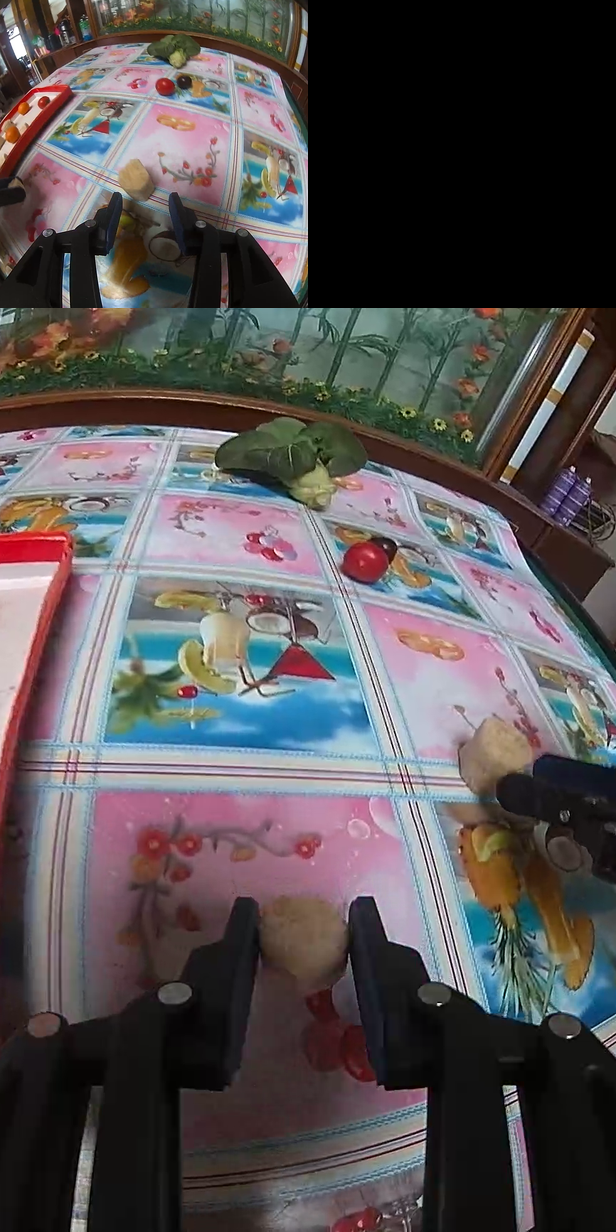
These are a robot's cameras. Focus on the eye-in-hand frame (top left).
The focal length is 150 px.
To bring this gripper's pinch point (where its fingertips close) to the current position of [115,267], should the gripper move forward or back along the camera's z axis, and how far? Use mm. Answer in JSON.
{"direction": "back", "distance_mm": 28}

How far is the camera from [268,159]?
0.516ft

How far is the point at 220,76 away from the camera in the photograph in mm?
288

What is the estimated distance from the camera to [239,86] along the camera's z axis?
0.866 feet

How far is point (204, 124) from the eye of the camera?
195mm

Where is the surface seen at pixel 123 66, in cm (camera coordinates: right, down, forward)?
(-7.7, -23.6, 33.6)

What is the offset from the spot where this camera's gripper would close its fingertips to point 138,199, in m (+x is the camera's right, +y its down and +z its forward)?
(-0.006, 0.004, 0.008)

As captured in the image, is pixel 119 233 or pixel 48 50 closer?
pixel 119 233

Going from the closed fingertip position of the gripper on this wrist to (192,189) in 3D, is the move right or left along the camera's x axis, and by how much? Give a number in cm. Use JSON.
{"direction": "right", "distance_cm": 4.8}

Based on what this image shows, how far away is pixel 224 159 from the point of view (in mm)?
162

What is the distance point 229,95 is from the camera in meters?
0.240

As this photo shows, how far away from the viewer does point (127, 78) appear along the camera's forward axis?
287mm

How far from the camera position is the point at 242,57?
332mm

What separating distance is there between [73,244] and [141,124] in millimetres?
170

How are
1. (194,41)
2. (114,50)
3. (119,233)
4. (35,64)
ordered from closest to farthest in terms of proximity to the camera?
1. (119,233)
2. (194,41)
3. (114,50)
4. (35,64)

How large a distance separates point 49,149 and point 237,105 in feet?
1.073

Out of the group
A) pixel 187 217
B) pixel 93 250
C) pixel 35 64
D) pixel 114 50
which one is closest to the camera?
pixel 93 250

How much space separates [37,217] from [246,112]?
351mm

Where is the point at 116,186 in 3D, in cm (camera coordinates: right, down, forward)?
(-4.0, 3.5, 14.8)

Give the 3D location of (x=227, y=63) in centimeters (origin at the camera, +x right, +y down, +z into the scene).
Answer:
(21.8, -25.9, 32.2)

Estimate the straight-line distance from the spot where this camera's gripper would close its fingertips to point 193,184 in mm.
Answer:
53

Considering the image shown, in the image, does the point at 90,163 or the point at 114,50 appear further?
the point at 114,50

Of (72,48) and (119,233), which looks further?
(72,48)

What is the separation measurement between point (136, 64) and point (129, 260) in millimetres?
412

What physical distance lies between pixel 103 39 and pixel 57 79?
1.075 metres

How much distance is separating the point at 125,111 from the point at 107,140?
0.194 ft

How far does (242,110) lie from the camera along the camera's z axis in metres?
0.215
